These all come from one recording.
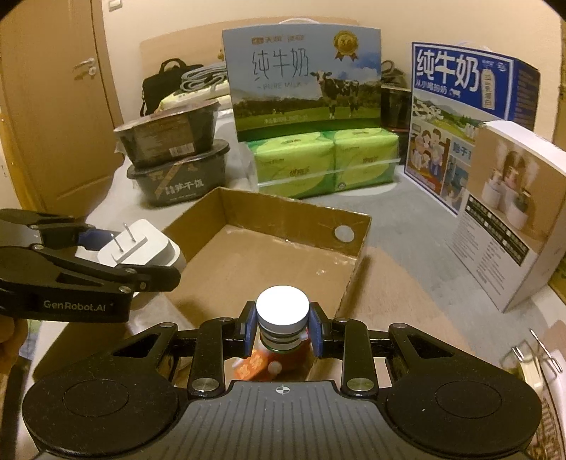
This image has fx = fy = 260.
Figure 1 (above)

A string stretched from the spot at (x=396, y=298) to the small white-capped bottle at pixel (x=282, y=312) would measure 0.189 metres.
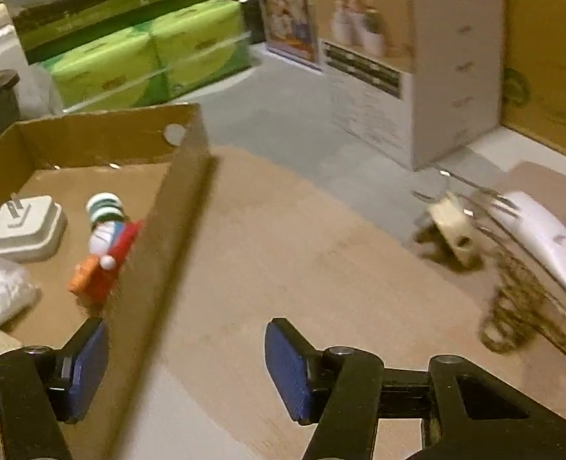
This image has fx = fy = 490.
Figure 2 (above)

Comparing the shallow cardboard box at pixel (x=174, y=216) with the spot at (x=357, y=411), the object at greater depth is the shallow cardboard box at pixel (x=174, y=216).
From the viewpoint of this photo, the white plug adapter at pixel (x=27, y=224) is 0.380 metres away.
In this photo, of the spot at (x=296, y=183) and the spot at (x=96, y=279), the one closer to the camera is the spot at (x=96, y=279).
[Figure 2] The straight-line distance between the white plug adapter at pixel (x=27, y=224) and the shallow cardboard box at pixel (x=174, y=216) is 0.136 metres.
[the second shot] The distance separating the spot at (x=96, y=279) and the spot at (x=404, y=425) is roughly 0.218 metres.
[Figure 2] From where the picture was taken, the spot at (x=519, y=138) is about 0.450 metres away.
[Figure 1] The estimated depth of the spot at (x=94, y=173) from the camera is 1.367 metres.
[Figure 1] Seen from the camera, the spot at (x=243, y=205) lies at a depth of 0.354 metres.
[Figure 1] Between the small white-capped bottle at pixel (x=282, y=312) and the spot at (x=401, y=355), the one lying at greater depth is the small white-capped bottle at pixel (x=282, y=312).
